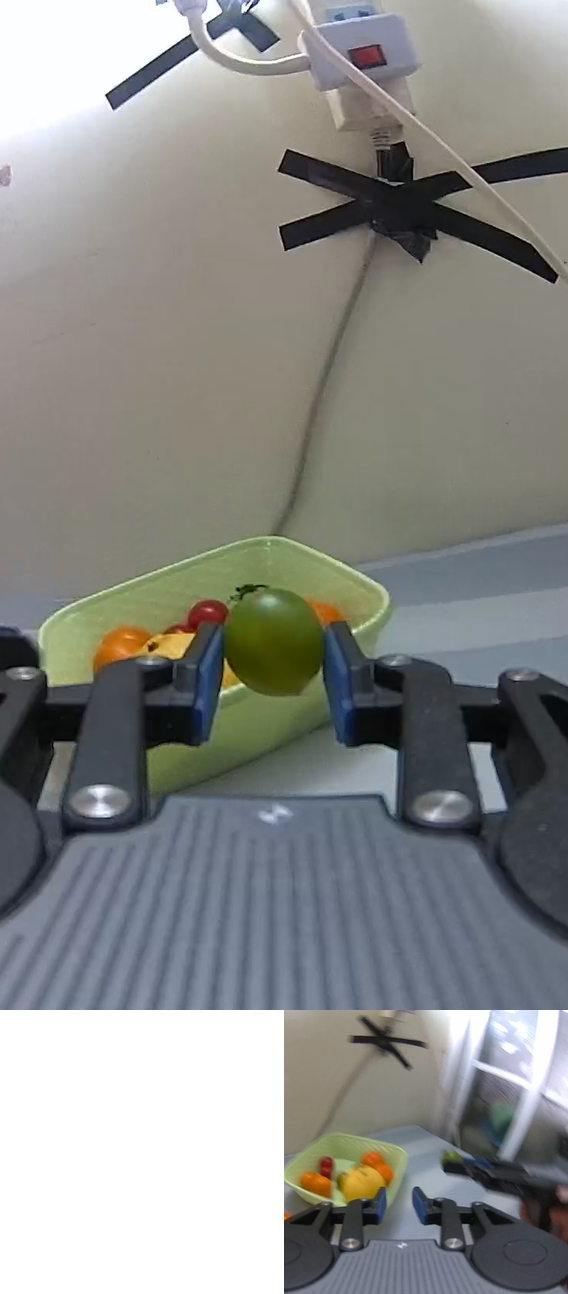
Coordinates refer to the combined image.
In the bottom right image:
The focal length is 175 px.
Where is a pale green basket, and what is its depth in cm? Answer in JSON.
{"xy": [341, 1139], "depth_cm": 34.9}
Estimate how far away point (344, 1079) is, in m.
0.355
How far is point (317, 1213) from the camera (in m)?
0.081
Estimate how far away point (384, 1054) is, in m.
0.381
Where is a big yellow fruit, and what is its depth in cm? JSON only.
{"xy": [363, 1182], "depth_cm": 22.1}
